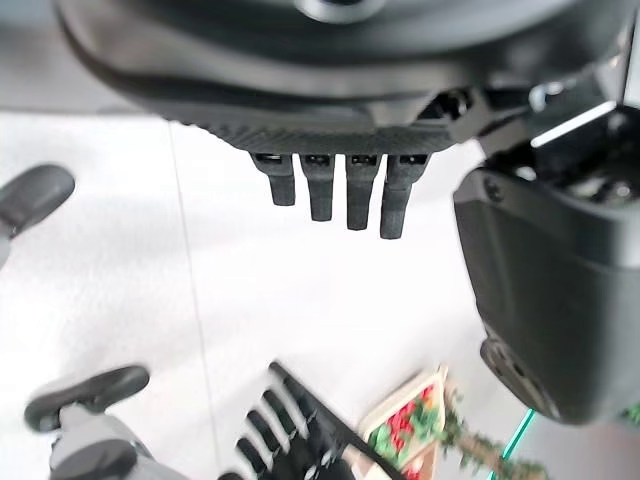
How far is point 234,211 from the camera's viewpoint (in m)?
0.616

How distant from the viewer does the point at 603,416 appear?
67mm

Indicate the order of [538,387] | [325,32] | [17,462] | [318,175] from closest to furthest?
[325,32] → [538,387] → [318,175] → [17,462]

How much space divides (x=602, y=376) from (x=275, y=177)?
0.431ft

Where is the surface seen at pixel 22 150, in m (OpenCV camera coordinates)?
(-0.435, -0.138, 0.419)

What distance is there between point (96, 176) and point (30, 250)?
14.2cm

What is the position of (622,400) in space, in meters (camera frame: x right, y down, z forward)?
(0.063, 0.033, 0.064)

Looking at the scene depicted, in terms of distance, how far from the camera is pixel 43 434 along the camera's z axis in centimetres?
47.2

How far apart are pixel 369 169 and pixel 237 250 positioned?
1.836 feet

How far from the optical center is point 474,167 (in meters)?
0.066

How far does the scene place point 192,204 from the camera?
565mm

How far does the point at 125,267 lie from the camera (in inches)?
20.37

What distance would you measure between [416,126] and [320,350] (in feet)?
2.783

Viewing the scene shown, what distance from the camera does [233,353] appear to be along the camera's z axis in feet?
2.209

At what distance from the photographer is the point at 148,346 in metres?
0.561

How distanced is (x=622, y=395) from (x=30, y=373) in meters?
0.688

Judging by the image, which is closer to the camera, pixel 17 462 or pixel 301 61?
pixel 301 61

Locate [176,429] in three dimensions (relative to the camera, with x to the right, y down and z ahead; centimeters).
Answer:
(-32.1, 36.9, 62.0)

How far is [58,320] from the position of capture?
0.476 m

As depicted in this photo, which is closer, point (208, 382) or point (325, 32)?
point (325, 32)

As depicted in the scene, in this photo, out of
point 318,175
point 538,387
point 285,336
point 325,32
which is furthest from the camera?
point 285,336

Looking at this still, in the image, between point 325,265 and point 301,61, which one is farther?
point 325,265

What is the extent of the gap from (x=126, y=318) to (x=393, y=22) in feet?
2.078
